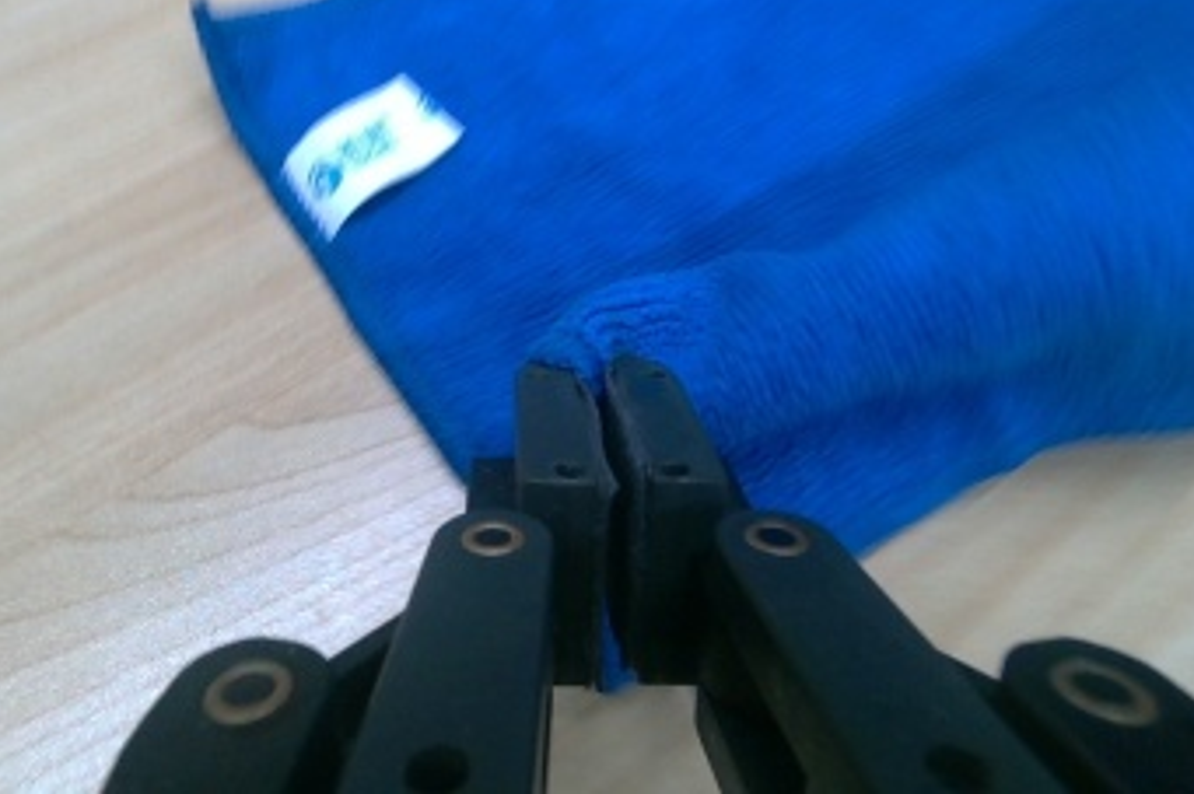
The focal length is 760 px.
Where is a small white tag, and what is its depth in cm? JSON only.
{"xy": [383, 134], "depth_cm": 16.0}
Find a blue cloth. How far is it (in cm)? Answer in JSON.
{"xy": [852, 180], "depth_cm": 16.2}
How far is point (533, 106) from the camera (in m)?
0.166
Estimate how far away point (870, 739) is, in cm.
4.9
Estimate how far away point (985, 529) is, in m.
0.134
